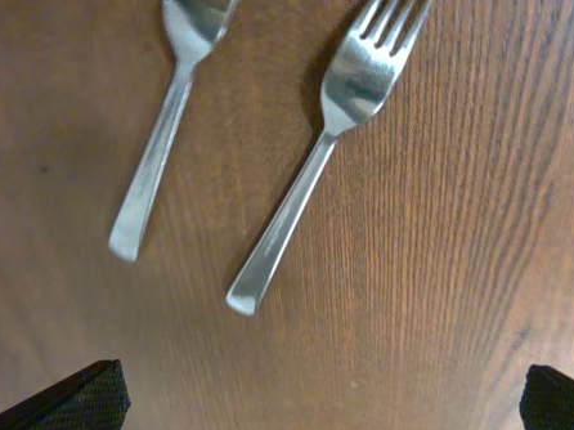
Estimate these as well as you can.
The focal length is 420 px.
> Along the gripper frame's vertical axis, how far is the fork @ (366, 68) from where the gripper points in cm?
up by 6.0
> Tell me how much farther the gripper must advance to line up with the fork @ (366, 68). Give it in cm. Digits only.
10.9
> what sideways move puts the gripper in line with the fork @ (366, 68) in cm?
right by 1.8
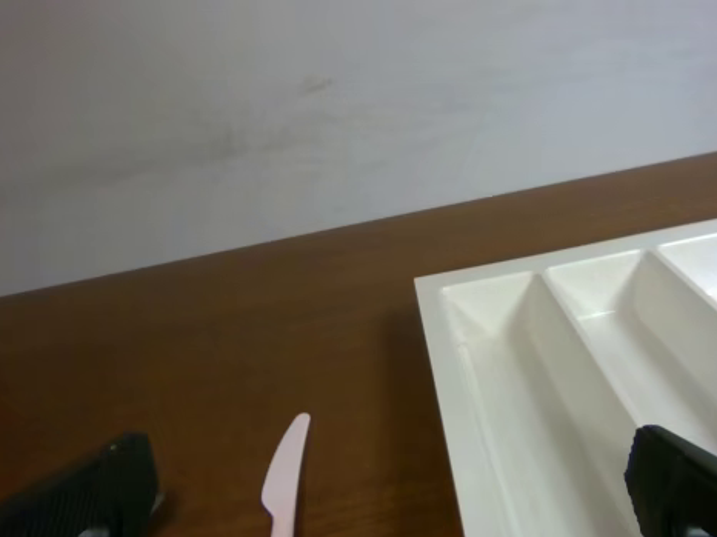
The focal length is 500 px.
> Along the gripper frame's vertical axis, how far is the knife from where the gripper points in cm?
down by 17.6
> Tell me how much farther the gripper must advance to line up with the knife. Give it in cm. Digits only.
14.0
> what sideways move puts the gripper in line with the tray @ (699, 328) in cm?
right by 19.2
